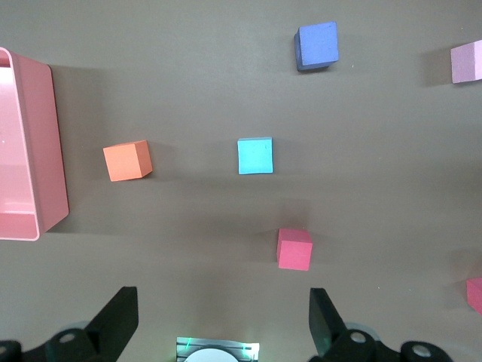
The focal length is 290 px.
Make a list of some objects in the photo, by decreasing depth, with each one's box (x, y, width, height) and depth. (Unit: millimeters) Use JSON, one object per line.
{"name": "pink cube", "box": [277, 229, 36, 42], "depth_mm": 550}
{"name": "orange cube", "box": [103, 140, 50, 42], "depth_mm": 522}
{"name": "blue cube", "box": [237, 137, 36, 37], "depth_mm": 512}
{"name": "pink plastic bin", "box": [0, 48, 69, 193], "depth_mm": 497}
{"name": "pink cube", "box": [451, 40, 31, 44], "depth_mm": 480}
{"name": "blue cube", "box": [294, 22, 45, 50], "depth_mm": 464}

